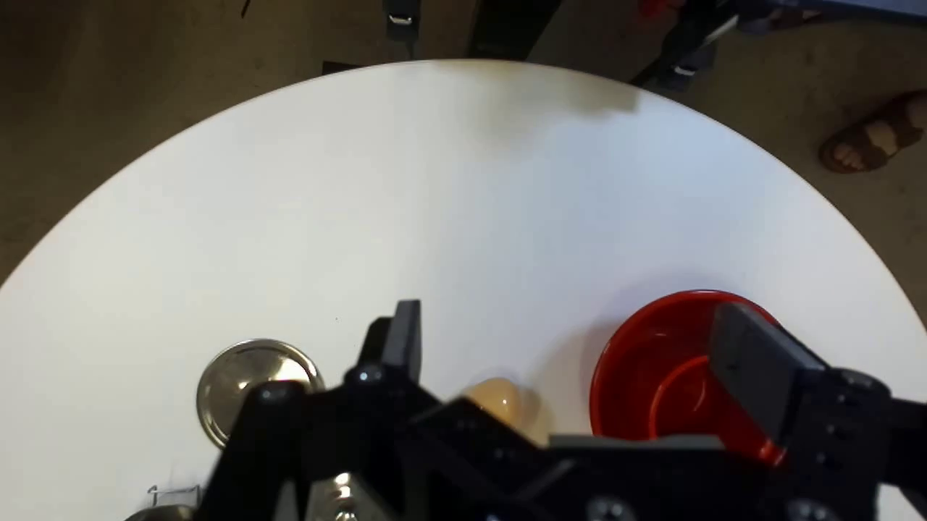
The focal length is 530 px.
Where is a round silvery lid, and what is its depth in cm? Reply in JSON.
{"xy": [258, 360], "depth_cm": 40.9}
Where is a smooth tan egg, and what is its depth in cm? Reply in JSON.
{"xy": [494, 393], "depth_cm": 39.6}
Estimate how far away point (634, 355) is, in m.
0.404
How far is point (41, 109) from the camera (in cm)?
114.1
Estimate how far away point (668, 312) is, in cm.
39.7
